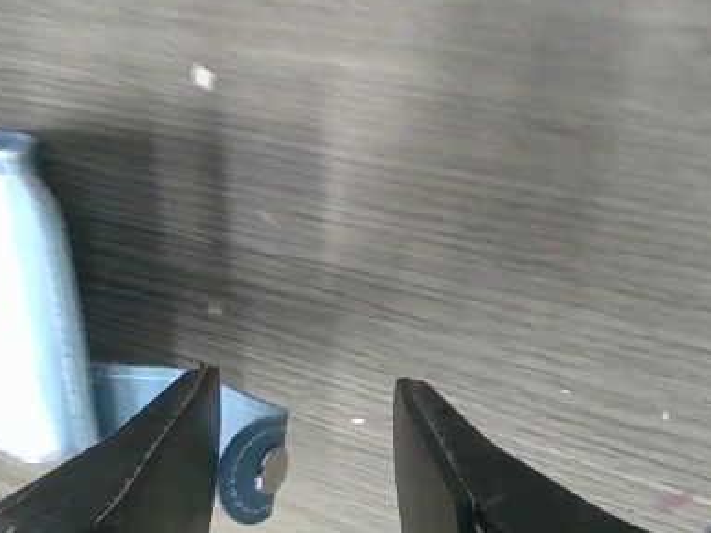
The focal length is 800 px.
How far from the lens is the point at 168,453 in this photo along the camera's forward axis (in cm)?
10.2

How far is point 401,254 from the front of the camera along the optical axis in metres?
0.191

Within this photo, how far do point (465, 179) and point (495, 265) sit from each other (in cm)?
2.1

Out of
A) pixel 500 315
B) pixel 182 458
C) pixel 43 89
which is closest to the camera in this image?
pixel 182 458

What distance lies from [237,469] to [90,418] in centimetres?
10.7

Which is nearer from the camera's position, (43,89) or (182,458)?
(182,458)

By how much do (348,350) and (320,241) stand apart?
0.097 feet

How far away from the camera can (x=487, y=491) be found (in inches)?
3.49

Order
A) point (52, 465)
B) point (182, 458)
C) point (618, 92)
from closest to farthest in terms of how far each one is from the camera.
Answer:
point (182, 458) → point (618, 92) → point (52, 465)

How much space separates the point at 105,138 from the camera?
21.3 cm

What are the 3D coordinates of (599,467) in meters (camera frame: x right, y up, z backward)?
(0.058, -0.048, -0.190)

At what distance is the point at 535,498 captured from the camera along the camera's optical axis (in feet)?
0.284

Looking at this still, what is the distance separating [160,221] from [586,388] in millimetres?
118

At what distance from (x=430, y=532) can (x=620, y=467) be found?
107 millimetres

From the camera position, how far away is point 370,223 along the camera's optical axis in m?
0.192

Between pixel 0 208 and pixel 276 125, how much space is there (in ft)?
0.266

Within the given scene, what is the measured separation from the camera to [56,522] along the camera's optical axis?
0.077 meters

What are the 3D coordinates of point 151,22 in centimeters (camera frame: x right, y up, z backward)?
(-5.1, 6.0, -19.7)

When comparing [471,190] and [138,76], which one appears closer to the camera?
[471,190]

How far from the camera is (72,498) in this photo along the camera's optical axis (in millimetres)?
84

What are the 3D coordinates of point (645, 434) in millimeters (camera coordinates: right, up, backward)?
(66, -38, -183)

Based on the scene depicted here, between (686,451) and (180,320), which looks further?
(180,320)

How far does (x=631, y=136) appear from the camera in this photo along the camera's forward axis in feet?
0.537
